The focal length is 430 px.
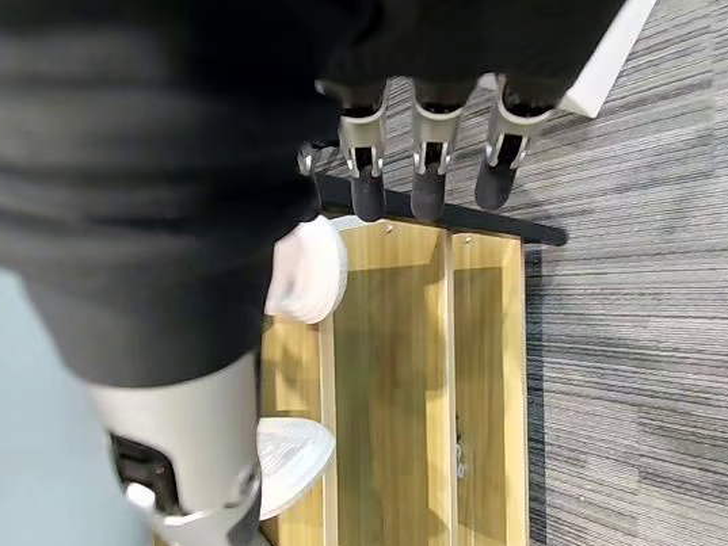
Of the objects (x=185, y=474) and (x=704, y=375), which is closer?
(x=185, y=474)

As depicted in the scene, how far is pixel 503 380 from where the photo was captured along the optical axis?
0.64m

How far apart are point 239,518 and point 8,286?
0.45 m

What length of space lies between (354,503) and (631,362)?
0.44m

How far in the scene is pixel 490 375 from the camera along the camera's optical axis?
2.136 ft

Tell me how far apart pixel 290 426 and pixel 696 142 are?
0.61 meters

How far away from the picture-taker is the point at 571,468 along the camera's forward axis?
663mm

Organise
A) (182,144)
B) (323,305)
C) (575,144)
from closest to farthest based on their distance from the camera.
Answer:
(182,144) → (323,305) → (575,144)

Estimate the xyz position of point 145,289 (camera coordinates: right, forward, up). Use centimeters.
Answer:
(-2.7, 5.2, -0.2)

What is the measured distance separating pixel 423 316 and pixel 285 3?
0.48 m

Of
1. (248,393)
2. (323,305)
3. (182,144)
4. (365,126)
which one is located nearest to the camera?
(182,144)

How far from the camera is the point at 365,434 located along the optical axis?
22.50 inches

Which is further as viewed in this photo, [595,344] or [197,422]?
[595,344]

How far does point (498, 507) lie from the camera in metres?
0.63

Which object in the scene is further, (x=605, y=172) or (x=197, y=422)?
(x=605, y=172)

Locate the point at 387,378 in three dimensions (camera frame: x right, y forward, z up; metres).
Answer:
(0.030, 0.547, -0.137)

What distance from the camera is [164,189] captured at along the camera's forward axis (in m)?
0.05

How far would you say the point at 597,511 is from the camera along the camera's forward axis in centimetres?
63.2

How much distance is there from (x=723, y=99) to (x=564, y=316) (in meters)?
0.34

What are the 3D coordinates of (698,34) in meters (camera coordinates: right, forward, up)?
(0.428, 0.579, 0.304)

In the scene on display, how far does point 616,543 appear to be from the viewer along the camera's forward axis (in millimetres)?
612

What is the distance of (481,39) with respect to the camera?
2.62 inches

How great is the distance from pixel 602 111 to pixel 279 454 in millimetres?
652
